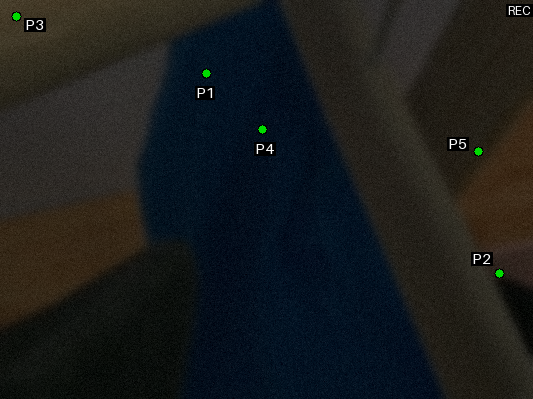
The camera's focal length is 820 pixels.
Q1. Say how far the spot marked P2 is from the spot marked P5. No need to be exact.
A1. I'd say 16 inches.

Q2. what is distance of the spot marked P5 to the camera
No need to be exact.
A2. Maybe 14 inches.

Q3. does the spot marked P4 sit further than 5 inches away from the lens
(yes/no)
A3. Yes

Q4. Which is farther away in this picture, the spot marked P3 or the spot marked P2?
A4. The spot marked P2, it's more distant.

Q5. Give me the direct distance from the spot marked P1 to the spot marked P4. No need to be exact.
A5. It's about 1 inch.

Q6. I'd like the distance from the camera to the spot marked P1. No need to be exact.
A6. The camera is 11 inches from the spot marked P1.

